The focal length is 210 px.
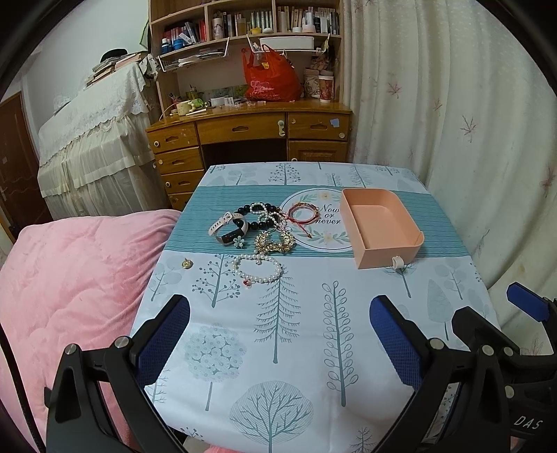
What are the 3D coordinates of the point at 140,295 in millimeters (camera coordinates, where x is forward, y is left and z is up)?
(487, 376, -162)

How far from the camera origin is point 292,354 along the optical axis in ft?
0.82

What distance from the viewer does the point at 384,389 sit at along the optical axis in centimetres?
19.9

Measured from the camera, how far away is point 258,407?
0.20 m

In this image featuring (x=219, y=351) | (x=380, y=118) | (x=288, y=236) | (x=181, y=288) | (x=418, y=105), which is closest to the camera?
(x=219, y=351)

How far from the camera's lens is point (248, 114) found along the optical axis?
97.3 cm

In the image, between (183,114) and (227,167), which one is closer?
(227,167)

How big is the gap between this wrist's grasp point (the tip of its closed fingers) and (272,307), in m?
0.19

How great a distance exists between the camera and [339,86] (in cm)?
105.6

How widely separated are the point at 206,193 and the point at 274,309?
360mm

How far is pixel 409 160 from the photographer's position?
0.64m

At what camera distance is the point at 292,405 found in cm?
20.1

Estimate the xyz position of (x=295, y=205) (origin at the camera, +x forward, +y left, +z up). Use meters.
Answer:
(0.458, -0.038, 0.066)

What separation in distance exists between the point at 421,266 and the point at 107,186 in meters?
1.70

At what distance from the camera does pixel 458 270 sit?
312 millimetres

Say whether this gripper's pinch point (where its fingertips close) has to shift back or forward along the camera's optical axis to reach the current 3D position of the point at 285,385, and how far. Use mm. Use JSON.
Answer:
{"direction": "forward", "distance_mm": 91}

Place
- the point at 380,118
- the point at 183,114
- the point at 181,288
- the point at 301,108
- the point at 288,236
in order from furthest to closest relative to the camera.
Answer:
1. the point at 183,114
2. the point at 301,108
3. the point at 380,118
4. the point at 288,236
5. the point at 181,288

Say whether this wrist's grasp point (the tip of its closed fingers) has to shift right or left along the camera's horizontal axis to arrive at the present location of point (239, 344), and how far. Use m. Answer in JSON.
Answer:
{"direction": "left", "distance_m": 0.051}

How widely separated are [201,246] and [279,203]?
0.20 metres

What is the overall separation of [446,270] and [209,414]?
1.509 ft

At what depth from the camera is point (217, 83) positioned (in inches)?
48.77

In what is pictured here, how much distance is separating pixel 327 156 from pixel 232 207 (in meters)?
0.85

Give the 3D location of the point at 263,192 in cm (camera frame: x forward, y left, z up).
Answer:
(51.6, 3.5, 10.8)

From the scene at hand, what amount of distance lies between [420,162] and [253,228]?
23.07 inches

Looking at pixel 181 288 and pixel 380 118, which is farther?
pixel 380 118

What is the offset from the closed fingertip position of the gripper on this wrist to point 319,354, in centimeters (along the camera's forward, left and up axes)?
(11.8, -5.6, -12.1)

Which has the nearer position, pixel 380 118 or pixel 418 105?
pixel 418 105
